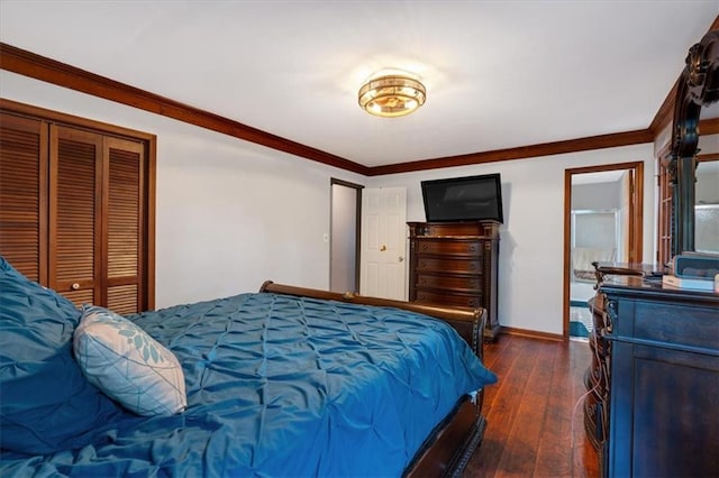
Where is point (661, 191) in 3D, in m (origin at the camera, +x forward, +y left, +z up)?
(3.17, -2.82, 0.45)

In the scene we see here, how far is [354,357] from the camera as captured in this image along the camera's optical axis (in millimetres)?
1322

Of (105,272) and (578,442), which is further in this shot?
(105,272)

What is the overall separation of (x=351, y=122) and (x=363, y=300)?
1872 mm

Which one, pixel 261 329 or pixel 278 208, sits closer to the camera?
pixel 261 329

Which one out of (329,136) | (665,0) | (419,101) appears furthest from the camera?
(329,136)

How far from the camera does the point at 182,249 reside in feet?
10.0

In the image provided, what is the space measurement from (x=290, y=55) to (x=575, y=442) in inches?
115

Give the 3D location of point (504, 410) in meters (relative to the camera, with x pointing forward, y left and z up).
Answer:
(2.39, -1.03, -1.21)

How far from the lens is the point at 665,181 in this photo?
2961 millimetres

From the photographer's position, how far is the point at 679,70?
2.25 metres

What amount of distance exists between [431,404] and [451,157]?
3.79 m

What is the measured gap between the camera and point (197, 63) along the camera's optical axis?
2.26m

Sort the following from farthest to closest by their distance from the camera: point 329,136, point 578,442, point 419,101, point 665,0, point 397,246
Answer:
point 397,246, point 329,136, point 419,101, point 578,442, point 665,0

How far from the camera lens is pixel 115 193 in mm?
2656

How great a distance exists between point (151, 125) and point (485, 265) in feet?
11.8

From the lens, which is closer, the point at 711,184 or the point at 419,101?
the point at 711,184

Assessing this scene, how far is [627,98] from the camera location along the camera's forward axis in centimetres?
273

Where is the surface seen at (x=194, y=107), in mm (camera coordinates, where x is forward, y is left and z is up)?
(3033, 1473, 1181)

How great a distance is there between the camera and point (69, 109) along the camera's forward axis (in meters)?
2.39

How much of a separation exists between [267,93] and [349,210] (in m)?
3.19

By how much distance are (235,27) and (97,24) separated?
0.76m

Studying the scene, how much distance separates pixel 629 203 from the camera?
4078mm
